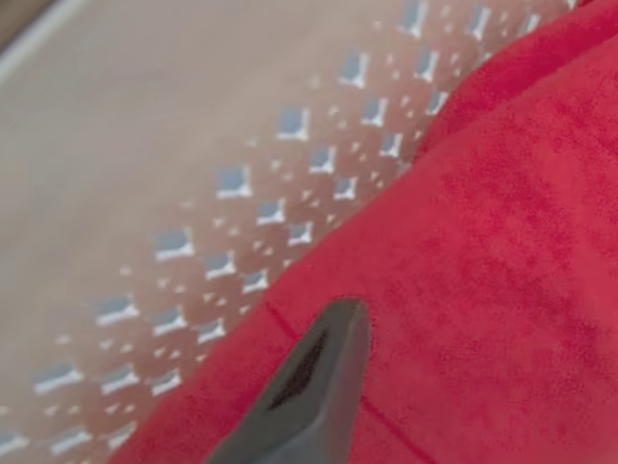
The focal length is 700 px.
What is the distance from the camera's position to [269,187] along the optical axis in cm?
13.7

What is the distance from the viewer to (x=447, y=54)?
14.0cm

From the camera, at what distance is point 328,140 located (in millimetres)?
138

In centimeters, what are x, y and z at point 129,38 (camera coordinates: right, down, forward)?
(-2.2, -2.5, 10.0)

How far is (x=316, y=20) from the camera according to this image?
116 millimetres

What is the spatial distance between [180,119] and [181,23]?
0.054ft

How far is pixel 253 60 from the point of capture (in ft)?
0.375

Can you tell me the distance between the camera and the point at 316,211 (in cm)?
15.0

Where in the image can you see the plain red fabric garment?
[596,221]

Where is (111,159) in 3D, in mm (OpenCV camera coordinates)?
(-28, -11, 111)

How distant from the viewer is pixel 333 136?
13.8 centimetres

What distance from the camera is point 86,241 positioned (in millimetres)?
119
